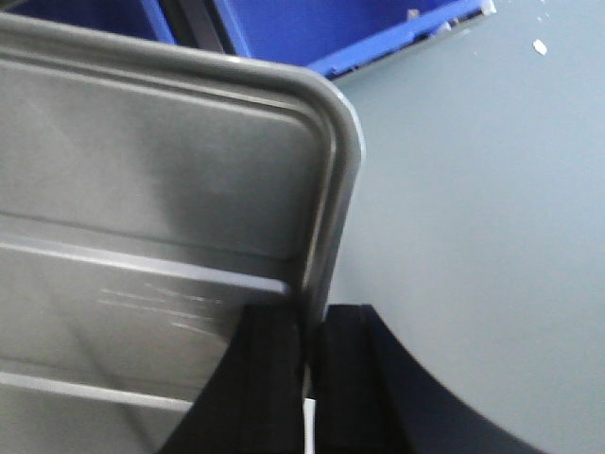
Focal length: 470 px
> Tell me how far into the scene the point at (313, 321) sits, measured from the camera.
[A] 48 mm
[B] 104 mm
[B] 104 mm
> Tell me how far into the scene the point at (27, 144) sits, measured from the camera.
[A] 49 mm
[B] 33 mm
[C] 72 mm
[D] 107 mm
[D] 107 mm
> Tell me how far into the scene the point at (476, 428) sits, measured from the camera.
[A] 39 mm
[B] 14 mm
[C] 64 mm
[D] 23 mm
[C] 64 mm
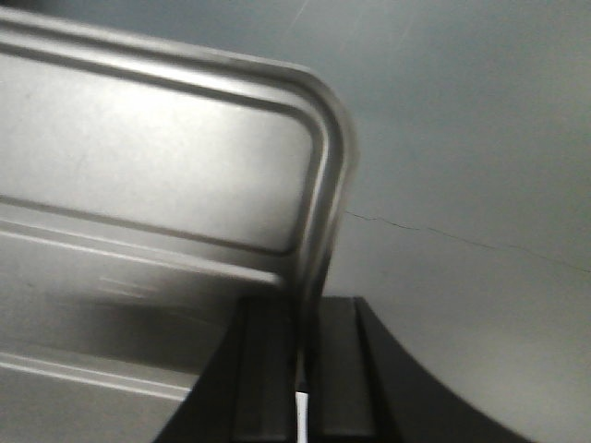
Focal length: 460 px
> Tell me how far into the scene the point at (244, 77) sits, measured from the camera.
[A] 53 mm
[B] 108 mm
[C] 219 mm
[B] 108 mm
> Tell me how far into the scene the point at (133, 261) sits, measured from the camera.
[A] 229 mm
[B] 118 mm
[B] 118 mm
> Tell me how far into the scene the point at (414, 375) sits, measured from the camera.
[A] 37 mm
[B] 78 mm
[C] 18 mm
[B] 78 mm
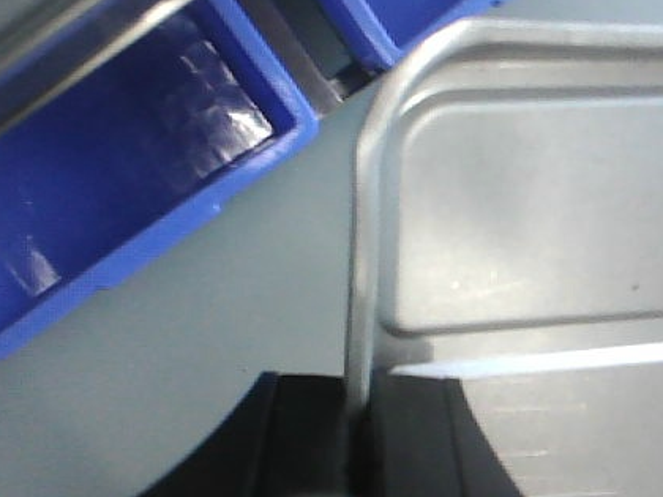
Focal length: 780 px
> Tell me how far into the scene the point at (624, 46) sits, measured from the camera.
[A] 90 mm
[B] 211 mm
[C] 137 mm
[D] 323 mm
[C] 137 mm
> Tell me how far into the scene the point at (570, 221) sits, measured from the camera.
[A] 71 mm
[B] 150 mm
[C] 317 mm
[D] 34 mm
[B] 150 mm
> Tell me how far into the scene the point at (84, 169) sits, measured from the camera.
[A] 379 mm
[B] 808 mm
[B] 808 mm
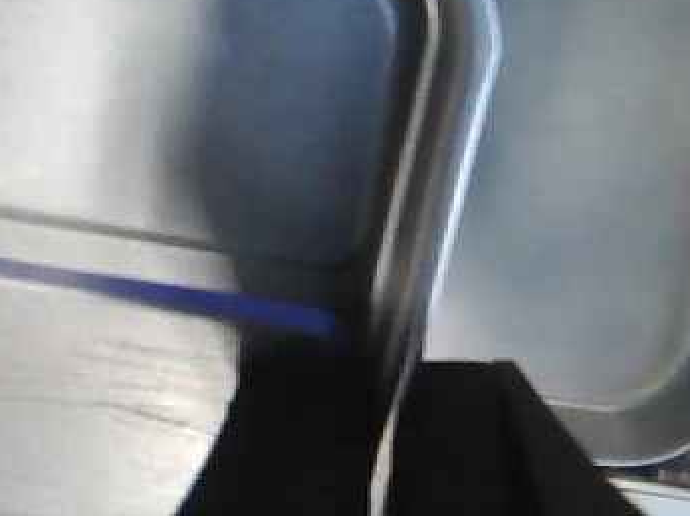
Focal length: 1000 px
> Tell me how far into the scene the point at (128, 142) sits, measured from the camera.
[A] 274 mm
[B] 129 mm
[C] 1237 mm
[D] 582 mm
[B] 129 mm
> Tell me how far into the scene the point at (190, 412) sits, measured from the camera.
[A] 44 mm
[B] 137 mm
[C] 242 mm
[D] 78 mm
[B] 137 mm
> Tell me how far into the scene the point at (596, 9) sits, measured from the camera.
[A] 28 mm
[B] 233 mm
[C] 57 mm
[D] 115 mm
[B] 233 mm
